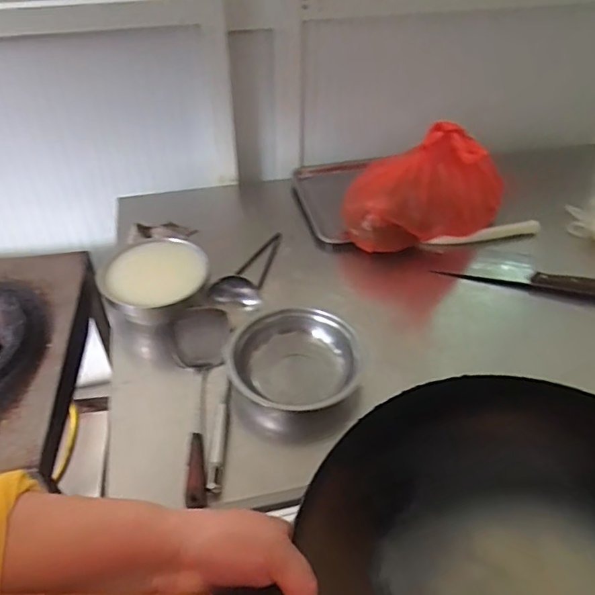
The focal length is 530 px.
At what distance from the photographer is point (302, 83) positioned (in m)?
1.144

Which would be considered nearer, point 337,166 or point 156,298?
point 156,298

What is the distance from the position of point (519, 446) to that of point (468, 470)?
48mm

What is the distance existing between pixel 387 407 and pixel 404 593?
0.454ft

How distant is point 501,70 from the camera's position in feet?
3.945

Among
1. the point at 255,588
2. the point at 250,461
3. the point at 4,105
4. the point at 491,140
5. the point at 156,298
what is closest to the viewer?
the point at 255,588

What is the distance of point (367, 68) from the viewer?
114.9cm

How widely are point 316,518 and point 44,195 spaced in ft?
3.972

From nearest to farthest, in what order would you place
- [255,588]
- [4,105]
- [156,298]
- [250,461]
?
[255,588] → [250,461] → [156,298] → [4,105]

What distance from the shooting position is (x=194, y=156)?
1.273 metres

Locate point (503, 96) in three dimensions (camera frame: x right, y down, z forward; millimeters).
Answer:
(478, -467, 1238)

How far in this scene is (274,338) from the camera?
83.9cm

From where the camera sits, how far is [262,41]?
105.0cm

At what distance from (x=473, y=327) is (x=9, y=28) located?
956mm

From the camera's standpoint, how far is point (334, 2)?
103.3 centimetres

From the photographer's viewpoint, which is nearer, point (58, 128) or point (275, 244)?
point (275, 244)

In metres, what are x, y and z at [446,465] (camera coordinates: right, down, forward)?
(0.123, 0.139, 0.442)

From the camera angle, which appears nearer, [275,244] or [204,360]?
[204,360]

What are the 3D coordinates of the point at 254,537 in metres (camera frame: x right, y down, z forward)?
(-0.028, 0.155, 0.344)

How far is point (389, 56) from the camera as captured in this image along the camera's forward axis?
1.139 m

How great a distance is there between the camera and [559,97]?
1247 mm

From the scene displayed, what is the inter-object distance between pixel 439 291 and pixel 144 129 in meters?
0.755

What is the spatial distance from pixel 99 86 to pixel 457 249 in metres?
0.795
